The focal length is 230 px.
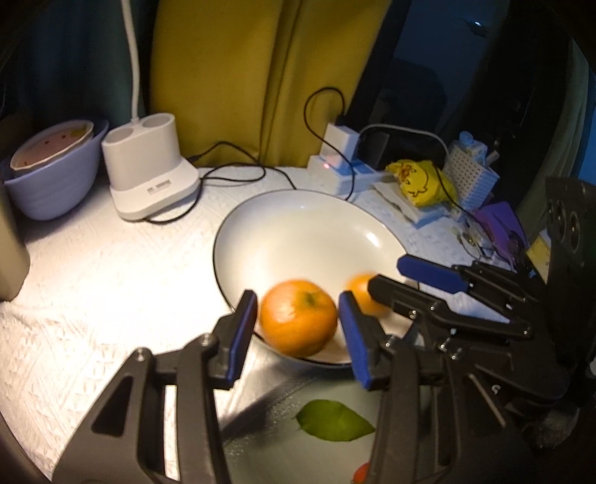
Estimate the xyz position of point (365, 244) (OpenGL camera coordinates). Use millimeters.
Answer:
(71, -4, -227)

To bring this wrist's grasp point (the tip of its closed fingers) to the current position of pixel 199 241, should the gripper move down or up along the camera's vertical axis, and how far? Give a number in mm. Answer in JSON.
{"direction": "up", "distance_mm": 34}

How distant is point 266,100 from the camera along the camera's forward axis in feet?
0.819

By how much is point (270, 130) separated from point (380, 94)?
0.263 metres

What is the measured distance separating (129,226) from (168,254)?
0.200 ft

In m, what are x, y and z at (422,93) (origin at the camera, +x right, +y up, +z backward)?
(0.282, 0.330, -0.373)

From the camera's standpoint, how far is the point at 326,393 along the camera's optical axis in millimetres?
126

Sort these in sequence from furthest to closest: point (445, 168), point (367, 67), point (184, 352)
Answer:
point (445, 168) > point (367, 67) > point (184, 352)

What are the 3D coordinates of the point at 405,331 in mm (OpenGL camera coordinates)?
(84, -69, -150)

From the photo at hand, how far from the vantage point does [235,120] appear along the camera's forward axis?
0.255 m

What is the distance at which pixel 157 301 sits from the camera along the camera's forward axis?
14.4cm

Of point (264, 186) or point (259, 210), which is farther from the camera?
point (264, 186)

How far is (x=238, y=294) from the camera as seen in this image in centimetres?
15.3

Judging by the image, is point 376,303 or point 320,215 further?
point 320,215

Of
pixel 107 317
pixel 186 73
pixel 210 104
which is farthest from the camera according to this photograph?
pixel 210 104

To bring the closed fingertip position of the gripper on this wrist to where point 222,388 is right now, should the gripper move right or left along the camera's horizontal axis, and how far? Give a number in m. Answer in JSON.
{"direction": "left", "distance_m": 0.026}

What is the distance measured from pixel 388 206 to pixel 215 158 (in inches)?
10.31

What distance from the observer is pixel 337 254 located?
217 millimetres

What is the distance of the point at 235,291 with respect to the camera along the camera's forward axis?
0.152 meters

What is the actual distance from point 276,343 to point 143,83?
29.5 cm

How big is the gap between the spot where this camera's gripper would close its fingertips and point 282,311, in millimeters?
33

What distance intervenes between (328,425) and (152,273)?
172mm

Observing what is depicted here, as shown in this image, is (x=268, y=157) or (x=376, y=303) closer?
(x=376, y=303)

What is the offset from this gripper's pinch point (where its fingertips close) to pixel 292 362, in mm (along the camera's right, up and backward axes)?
(-3, -49, -10)

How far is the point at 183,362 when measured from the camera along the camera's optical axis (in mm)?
63

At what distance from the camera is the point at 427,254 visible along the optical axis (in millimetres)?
264

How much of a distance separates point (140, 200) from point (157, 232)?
4.3 centimetres
